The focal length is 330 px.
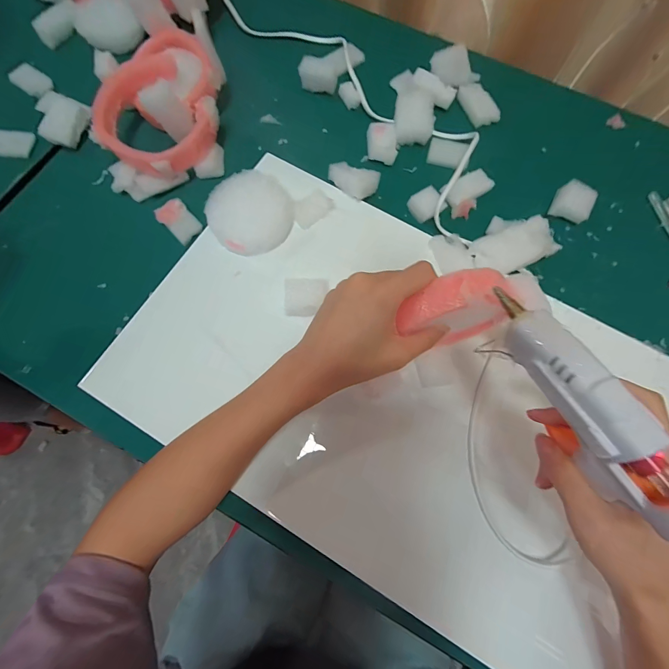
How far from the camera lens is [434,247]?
33.1 cm

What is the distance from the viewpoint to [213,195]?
316 millimetres

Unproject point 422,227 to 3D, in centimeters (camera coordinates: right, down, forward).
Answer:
(9.2, -11.2, 34.6)

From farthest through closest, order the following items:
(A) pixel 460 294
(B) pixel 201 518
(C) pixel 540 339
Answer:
1. (B) pixel 201 518
2. (A) pixel 460 294
3. (C) pixel 540 339

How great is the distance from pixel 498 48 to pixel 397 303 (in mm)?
446

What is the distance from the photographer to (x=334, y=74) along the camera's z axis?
388 millimetres

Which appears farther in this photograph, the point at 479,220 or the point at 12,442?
the point at 12,442

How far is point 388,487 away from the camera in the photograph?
0.936ft

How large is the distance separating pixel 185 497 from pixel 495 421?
0.828ft

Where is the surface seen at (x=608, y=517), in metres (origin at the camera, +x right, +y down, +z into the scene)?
(0.145, 0.097, 0.175)

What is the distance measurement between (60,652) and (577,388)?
1.026ft

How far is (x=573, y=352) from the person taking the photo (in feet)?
0.529

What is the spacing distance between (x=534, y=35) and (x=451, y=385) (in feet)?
1.529

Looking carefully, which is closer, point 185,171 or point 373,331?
point 373,331

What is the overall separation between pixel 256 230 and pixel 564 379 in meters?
0.276

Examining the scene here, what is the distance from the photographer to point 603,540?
0.172m

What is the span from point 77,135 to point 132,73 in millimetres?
91

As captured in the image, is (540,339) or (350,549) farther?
(350,549)

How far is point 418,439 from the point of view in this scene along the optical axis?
11.50 inches

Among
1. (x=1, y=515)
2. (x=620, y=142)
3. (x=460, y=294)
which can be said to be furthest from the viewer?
(x=1, y=515)

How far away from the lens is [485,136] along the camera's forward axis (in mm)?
378

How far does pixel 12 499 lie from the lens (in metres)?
0.924

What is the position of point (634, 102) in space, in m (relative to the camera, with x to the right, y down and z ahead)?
(0.387, -0.299, 0.425)
